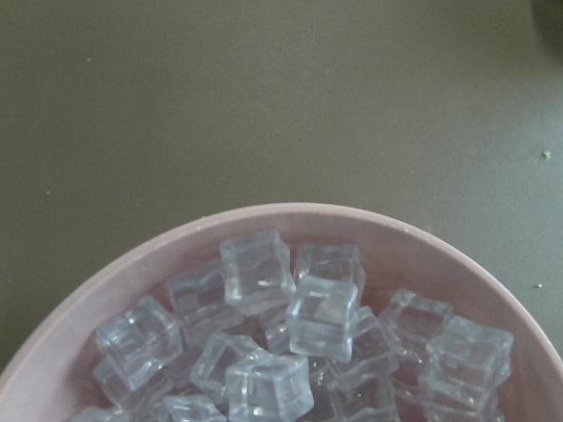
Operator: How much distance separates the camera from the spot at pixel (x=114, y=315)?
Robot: 15.8 cm
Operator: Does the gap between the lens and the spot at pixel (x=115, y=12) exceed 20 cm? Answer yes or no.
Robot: Yes
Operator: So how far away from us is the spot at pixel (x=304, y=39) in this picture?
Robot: 26.9 cm
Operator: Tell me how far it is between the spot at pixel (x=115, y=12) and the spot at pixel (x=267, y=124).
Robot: 10.7 cm
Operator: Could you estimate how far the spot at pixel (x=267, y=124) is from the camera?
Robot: 25.4 cm
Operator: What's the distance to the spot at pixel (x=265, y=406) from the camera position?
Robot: 17.4 cm
